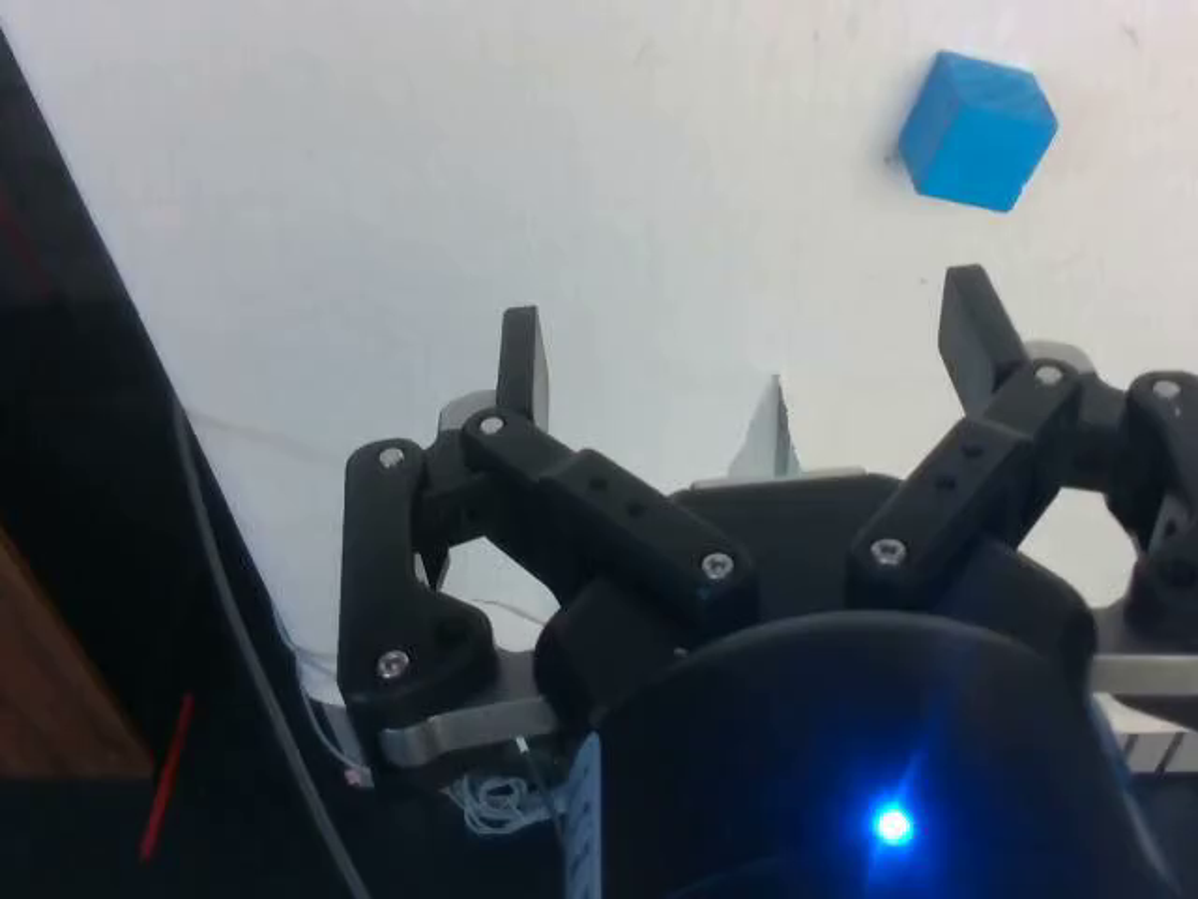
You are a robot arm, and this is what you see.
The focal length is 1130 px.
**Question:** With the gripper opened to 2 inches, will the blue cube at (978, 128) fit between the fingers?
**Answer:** Nope.

